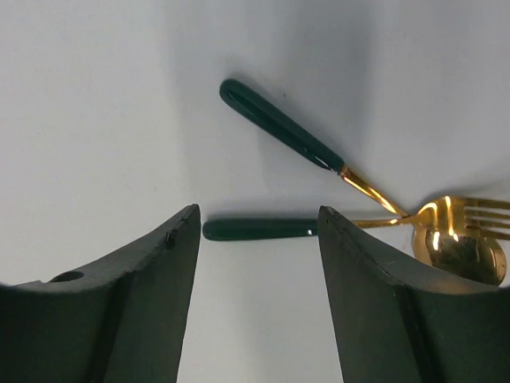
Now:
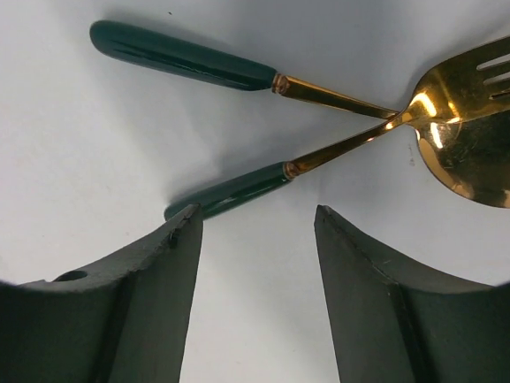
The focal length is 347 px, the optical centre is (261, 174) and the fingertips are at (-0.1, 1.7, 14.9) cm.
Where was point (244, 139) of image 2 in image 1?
[298, 195]
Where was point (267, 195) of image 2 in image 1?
[292, 239]
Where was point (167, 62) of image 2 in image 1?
[271, 125]
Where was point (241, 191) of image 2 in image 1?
[270, 229]
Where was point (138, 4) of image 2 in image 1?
[263, 79]
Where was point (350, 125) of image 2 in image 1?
[374, 212]
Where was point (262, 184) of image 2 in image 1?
[291, 230]
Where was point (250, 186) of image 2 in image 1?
[280, 228]
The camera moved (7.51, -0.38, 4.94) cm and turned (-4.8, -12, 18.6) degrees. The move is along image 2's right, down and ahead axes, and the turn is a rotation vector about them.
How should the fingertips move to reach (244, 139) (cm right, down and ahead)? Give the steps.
Match in image 1: (298, 195)
Lens distortion: small
With the camera's turn undone = (298, 195) rotated by (4.8, 12, -18.6) degrees = (373, 141)
Disparity in x = 373 − 244 = 129 px
Pixels from centre = 373 − 261 = 112 px
Depth = (focal length × move right − pixels from centre × move ahead) ÷ disparity = (347 × 7.51 − 112 × 4.94) ÷ 129 = (2605.97 − 553.28) ÷ 129 = 2052.69 ÷ 129 = 15.9 cm
Right of the camera = (x − centre x) × depth ÷ focal length = (244 − 261) × 15.9 ÷ 347 = -0.8 cm
Down from the camera = (y − centre y) × depth ÷ focal length = (139 − 174) × 15.9 ÷ 347 = -1.6 cm
Offset = (right, down, depth) − fingertips = (-0.8, -1.6, 15.9) − (-0.1, 1.7, 14.9) = (-0.7, -3.3, 1.0) cm
Is that point where the fingertips would close? no
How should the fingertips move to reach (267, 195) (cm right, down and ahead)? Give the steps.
Match in image 1: (292, 239)
Lens distortion: small
With the camera's turn undone = (292, 239) rotated by (4.8, 12, -18.6) degrees = (381, 186)
Disparity in x = 381 − 267 = 114 px
Pixels from centre = 381 − 261 = 120 px
Depth = (focal length × move right − pixels from centre × move ahead) ÷ disparity = (347 × 7.51 − 120 × 4.94) ÷ 114 = (2605.97 − 592.8) ÷ 114 = 2013.17 ÷ 114 = 17.7 cm
Right of the camera = (x − centre x) × depth ÷ focal length = (267 − 261) × 17.7 ÷ 347 = 0.3 cm
Down from the camera = (y − centre y) × depth ÷ focal length = (195 − 174) × 17.7 ÷ 347 = 1.1 cm
Offset = (right, down, depth) − fingertips = (0.3, 1.1, 17.7) − (-0.1, 1.7, 14.9) = (0.4, -0.6, 2.8) cm
Is that point where the fingertips would close? no
